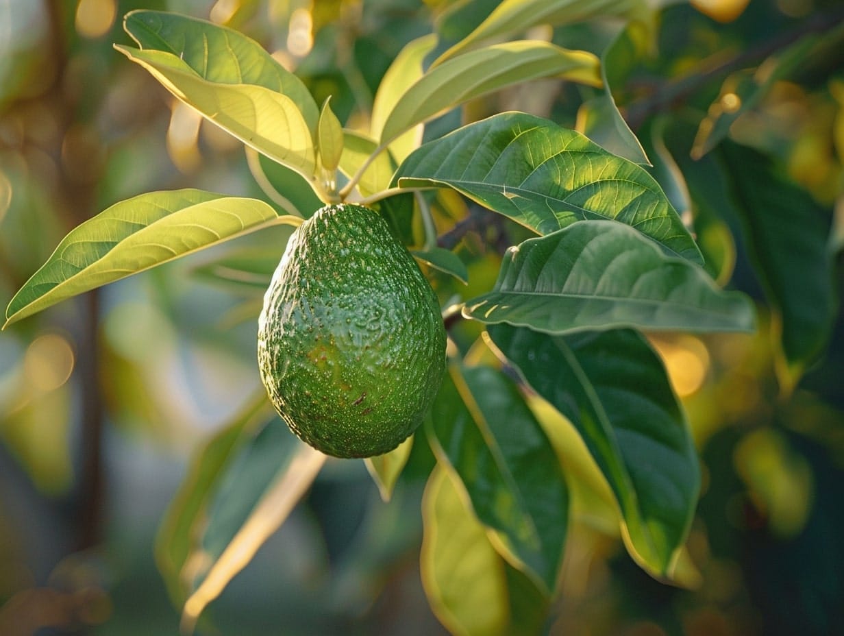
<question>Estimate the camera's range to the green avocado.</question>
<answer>46.6 centimetres</answer>
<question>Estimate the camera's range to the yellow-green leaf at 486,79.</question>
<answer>50.9 centimetres</answer>
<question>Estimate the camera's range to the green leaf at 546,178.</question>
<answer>47.1 centimetres</answer>
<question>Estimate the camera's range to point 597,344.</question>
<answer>60.4 centimetres</answer>
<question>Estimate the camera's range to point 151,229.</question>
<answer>47.1 centimetres</answer>
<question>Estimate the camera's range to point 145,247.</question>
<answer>47.6 centimetres</answer>
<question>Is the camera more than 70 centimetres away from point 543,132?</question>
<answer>no</answer>
